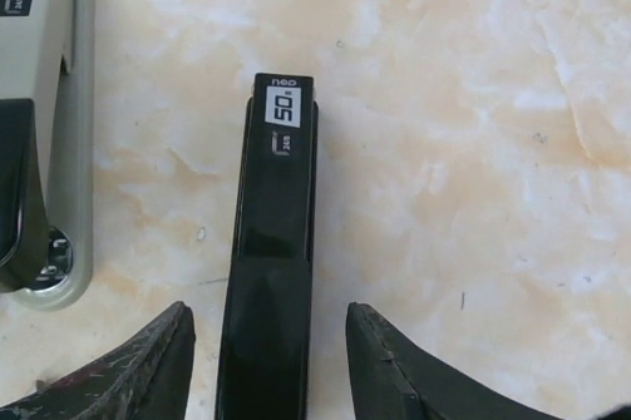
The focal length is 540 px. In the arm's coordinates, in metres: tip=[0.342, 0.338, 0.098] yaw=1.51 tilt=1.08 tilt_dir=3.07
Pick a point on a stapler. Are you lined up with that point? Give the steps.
Stapler: at (15, 231)
Where the gripper would land if it went straight down: (273, 318)
Error right in the picture ≈ -0.085 m
Error up in the picture ≈ 0.028 m
Picture right, in the arm's axes = (cos(yaw), sin(yaw)) = (cos(1.51), sin(1.51)) = (0.061, 0.998)
Picture up, in the arm's axes = (-sin(yaw), cos(yaw)) = (-0.998, 0.061)
Move = error right · picture right + error up · picture up = -0.085 · (0.061, 0.998) + 0.028 · (-0.998, 0.061) = (-0.033, -0.083) m
Goal = tip + move = (0.342, 0.338) + (-0.033, -0.083) = (0.309, 0.255) m
Length of the move = √((-0.033)² + (-0.083)²) = 0.089 m
Lined up (within 0.02 m)? 0.089 ≥ 0.02, so no
